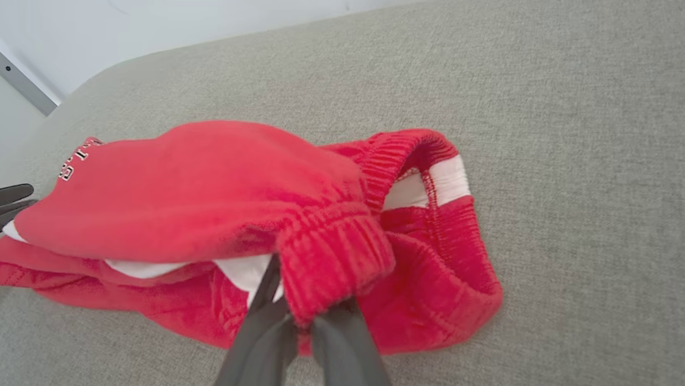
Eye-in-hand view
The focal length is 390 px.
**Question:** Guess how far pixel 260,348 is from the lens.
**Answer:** 6.6 centimeters

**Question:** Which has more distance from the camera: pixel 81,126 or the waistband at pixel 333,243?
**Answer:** pixel 81,126

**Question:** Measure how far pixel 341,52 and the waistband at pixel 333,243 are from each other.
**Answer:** 23.1 centimeters

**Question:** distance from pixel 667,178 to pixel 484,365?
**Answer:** 9.4 centimeters

